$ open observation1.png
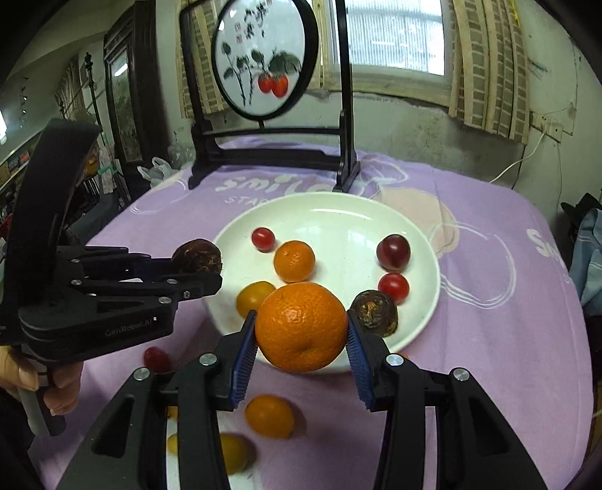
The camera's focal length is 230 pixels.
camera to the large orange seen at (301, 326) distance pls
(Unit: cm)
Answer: about 9.2 cm
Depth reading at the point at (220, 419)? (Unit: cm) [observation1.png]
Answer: about 15.2 cm
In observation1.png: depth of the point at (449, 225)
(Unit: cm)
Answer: about 28.8 cm
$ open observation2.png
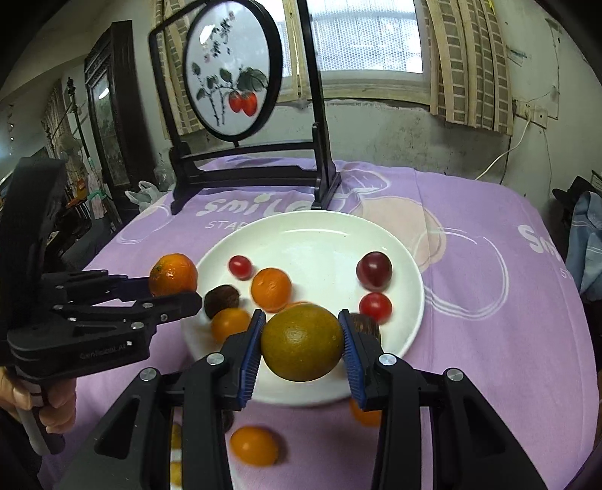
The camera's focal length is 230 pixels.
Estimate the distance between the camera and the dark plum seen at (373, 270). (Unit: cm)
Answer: about 22.4 cm
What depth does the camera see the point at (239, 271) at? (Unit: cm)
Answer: about 26.8 cm
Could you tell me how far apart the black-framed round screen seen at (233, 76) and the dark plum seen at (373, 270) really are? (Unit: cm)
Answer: about 36.7 cm
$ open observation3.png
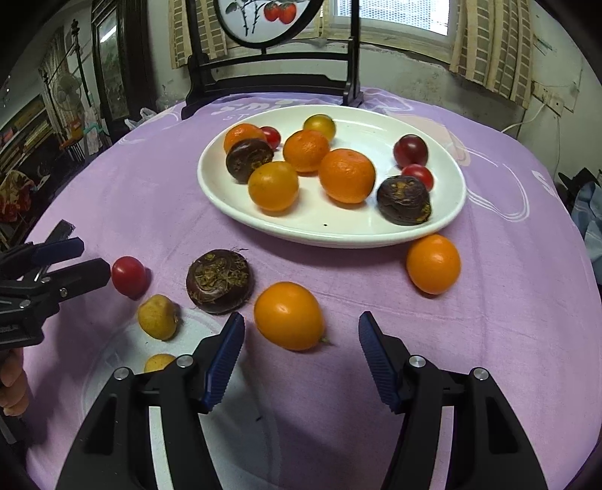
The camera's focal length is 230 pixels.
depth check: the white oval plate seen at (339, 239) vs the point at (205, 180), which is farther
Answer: the point at (205, 180)
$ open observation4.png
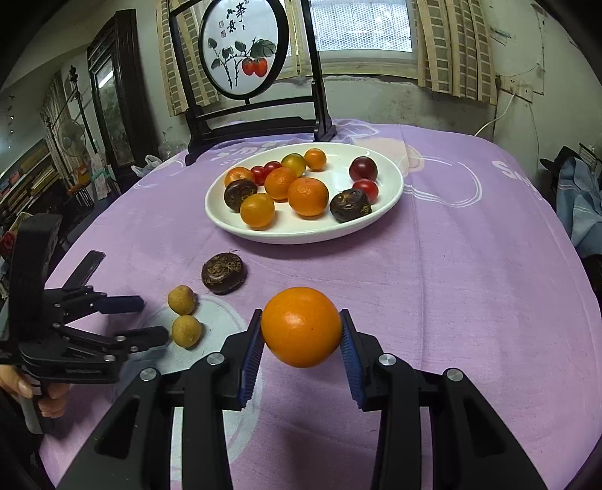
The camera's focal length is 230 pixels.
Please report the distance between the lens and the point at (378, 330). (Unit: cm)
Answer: about 16.1 cm
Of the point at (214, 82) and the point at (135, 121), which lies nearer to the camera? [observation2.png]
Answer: the point at (214, 82)
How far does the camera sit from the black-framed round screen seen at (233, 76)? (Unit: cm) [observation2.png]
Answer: about 28.3 cm
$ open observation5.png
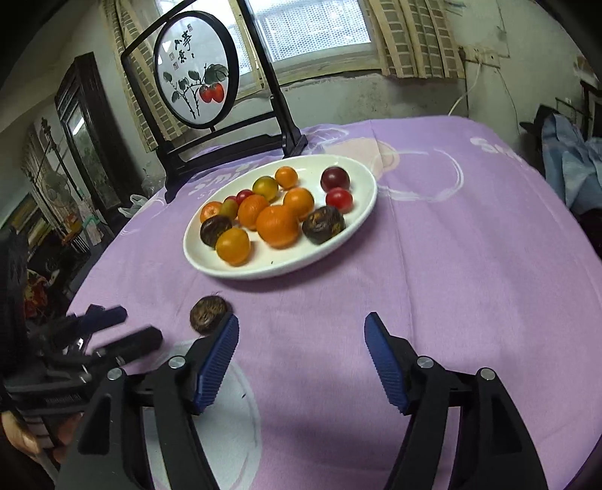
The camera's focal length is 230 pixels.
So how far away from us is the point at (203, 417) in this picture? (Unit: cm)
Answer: about 14.6 cm
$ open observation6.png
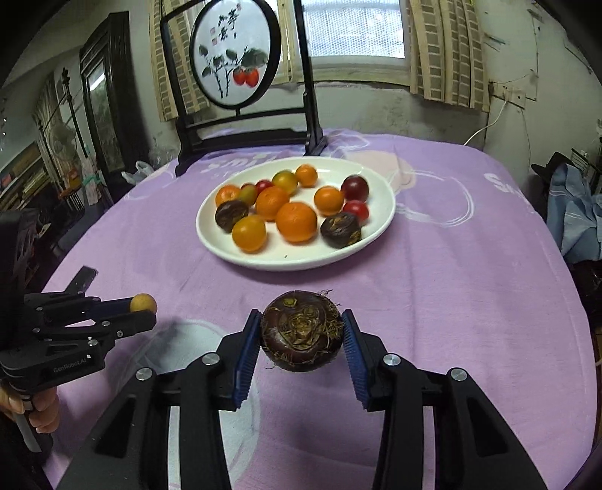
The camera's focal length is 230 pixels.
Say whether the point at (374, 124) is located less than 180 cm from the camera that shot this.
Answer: yes
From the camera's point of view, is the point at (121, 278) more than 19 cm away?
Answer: yes
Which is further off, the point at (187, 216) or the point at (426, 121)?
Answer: the point at (426, 121)
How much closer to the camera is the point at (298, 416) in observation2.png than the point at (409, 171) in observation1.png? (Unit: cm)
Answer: 24.8 cm
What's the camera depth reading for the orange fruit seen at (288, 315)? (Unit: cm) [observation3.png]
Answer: about 10.8 cm
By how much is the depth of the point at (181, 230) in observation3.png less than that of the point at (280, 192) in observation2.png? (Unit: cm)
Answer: 25.9 cm
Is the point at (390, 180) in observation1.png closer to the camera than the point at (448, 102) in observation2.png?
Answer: yes
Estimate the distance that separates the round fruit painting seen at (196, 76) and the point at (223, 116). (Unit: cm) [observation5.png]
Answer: about 12.0 cm
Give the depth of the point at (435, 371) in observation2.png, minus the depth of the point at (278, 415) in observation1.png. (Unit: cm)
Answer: 2.8 cm
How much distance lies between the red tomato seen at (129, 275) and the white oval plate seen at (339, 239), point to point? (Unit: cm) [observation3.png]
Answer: about 14.5 cm
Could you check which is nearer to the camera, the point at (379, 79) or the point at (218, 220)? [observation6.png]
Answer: the point at (218, 220)
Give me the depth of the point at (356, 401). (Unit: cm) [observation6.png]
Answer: about 14.2 cm
